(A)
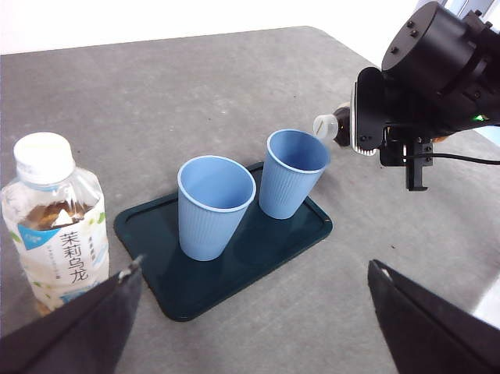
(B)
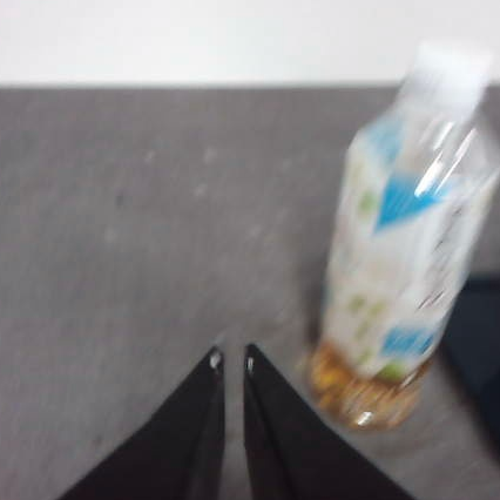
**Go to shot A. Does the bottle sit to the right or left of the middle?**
left

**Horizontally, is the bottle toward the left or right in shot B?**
right

